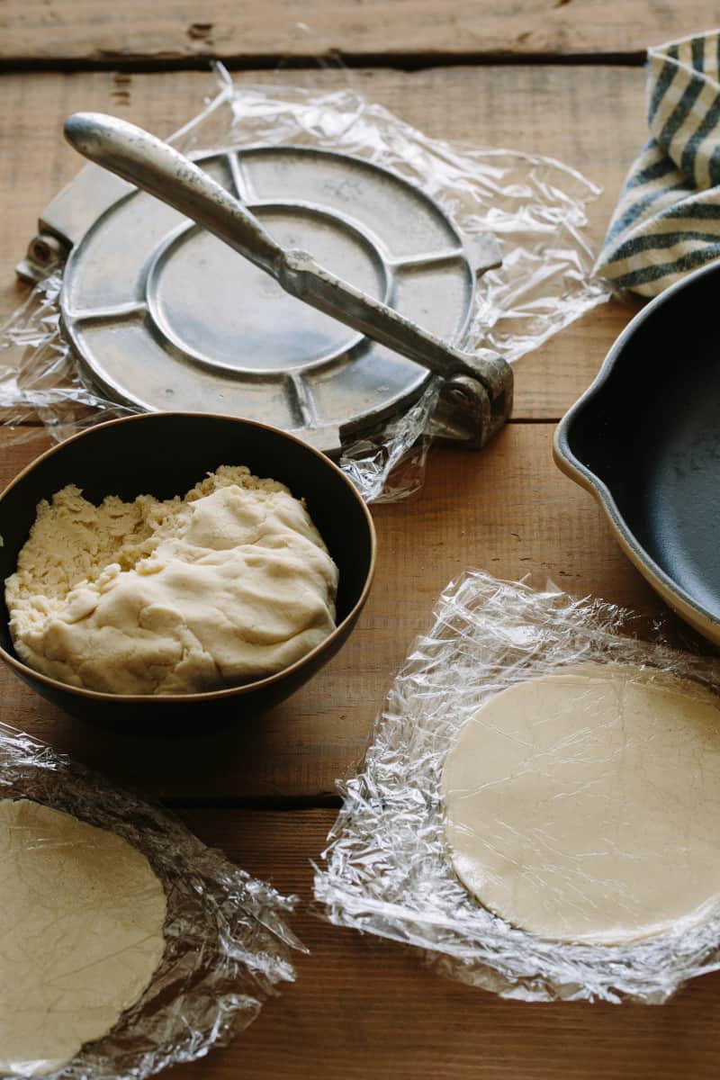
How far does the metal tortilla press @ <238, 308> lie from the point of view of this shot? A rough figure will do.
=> 82 cm.
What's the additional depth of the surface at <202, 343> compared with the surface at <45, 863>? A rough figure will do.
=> 15 cm.
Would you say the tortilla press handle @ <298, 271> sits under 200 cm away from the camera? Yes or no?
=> Yes.
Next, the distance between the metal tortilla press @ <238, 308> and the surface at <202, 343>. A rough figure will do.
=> 3 cm.
